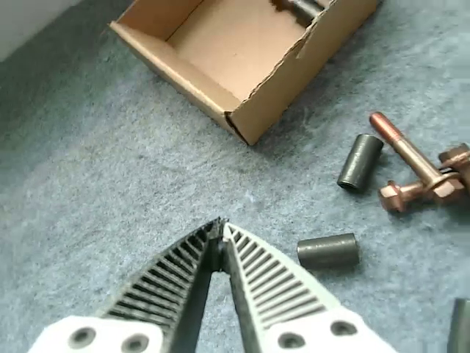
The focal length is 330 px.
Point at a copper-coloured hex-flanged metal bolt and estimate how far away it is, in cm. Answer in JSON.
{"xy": [444, 187], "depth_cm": 17.5}
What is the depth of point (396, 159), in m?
0.21
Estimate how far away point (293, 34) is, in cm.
27.0
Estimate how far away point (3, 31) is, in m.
0.41
